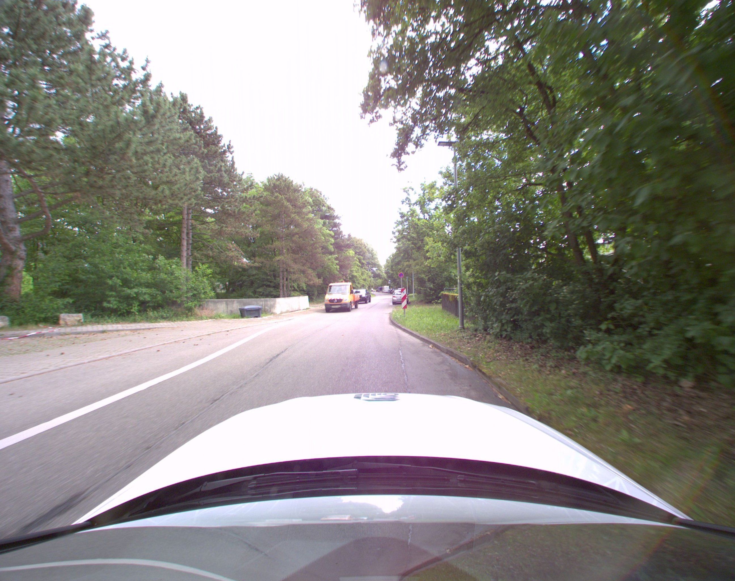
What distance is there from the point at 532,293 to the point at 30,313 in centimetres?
1831

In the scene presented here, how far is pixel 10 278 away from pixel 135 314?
434cm

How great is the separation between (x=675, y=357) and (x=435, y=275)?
63.8 ft

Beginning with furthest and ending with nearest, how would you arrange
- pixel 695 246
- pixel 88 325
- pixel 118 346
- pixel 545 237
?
1. pixel 88 325
2. pixel 118 346
3. pixel 545 237
4. pixel 695 246

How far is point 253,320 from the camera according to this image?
49.9 feet

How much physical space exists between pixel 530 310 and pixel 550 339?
1.12m

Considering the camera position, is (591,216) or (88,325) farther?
(88,325)

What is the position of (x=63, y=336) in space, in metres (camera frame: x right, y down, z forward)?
(-11.04, 1.70, 9.82)

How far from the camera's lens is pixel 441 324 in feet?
33.6

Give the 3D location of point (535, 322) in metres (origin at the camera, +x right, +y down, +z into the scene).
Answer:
(3.19, 0.64, 5.38)

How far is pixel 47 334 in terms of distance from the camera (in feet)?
31.9

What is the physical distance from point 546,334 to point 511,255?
2.19 metres

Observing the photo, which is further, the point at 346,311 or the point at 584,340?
the point at 346,311

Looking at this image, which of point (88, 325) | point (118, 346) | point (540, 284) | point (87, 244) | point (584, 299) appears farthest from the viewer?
point (87, 244)

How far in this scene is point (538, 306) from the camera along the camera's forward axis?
5564 millimetres

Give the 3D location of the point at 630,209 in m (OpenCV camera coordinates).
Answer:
(2.26, -0.68, 2.41)

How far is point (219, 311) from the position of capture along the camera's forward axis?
52.6ft

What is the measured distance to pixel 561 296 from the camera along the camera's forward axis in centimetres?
478

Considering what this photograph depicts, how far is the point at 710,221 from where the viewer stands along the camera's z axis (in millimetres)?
2117

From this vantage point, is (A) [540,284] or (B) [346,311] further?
(B) [346,311]

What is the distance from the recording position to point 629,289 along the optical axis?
14.5ft

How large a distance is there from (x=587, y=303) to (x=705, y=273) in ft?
9.00

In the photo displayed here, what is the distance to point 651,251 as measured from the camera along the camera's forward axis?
2545 millimetres
